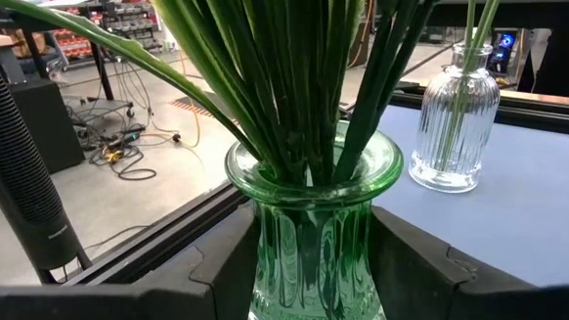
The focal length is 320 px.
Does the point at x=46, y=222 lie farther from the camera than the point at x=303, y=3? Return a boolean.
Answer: True
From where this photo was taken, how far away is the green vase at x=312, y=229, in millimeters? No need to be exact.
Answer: Approximately 84 millimetres.
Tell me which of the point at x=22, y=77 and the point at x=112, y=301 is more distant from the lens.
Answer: The point at x=22, y=77.
